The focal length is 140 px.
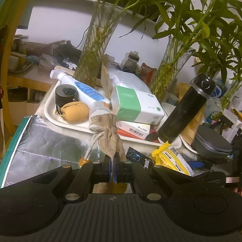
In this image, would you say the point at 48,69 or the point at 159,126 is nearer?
the point at 159,126

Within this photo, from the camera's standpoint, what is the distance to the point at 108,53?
848mm

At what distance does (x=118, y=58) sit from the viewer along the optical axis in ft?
2.87

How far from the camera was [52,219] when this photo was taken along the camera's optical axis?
4.0cm

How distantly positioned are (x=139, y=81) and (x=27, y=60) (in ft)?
2.08

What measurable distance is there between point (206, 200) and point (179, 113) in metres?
0.35

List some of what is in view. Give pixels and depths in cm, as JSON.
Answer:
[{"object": "tan burlap drawstring pouch", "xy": [109, 134], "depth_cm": 14.7}]

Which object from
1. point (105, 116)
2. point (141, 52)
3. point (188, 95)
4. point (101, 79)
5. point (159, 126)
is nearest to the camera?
point (105, 116)

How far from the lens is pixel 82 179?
75 mm

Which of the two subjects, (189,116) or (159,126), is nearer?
(189,116)

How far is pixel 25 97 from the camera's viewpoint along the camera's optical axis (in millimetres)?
601

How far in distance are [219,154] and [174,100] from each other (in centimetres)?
46.8

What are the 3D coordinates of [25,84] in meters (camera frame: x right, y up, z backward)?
(-0.453, 0.180, -0.525)

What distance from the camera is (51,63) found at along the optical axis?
521mm

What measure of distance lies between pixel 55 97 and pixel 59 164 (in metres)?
0.17

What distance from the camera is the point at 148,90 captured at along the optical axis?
44.9cm

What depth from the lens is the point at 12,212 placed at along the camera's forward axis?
0.04 metres

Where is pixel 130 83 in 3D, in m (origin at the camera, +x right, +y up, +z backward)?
(0.029, 0.119, -0.426)
